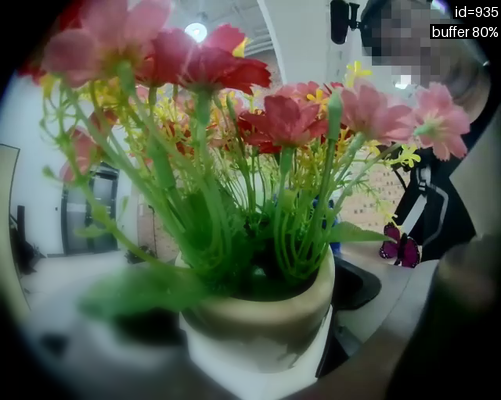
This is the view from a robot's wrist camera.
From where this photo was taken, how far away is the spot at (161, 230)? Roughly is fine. 224 cm
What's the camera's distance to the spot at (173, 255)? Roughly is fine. 206 cm
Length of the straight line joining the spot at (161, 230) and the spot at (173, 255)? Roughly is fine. 65 cm
